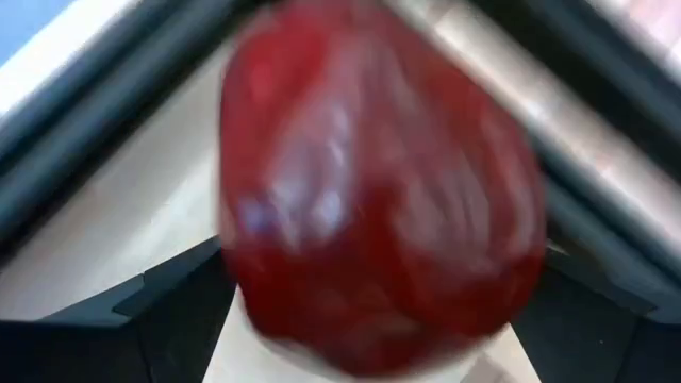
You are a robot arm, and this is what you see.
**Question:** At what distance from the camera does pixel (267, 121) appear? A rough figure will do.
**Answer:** around 7 cm

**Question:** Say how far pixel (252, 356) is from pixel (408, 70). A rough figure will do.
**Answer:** around 10 cm

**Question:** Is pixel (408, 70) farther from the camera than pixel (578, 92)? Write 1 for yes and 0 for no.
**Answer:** 0

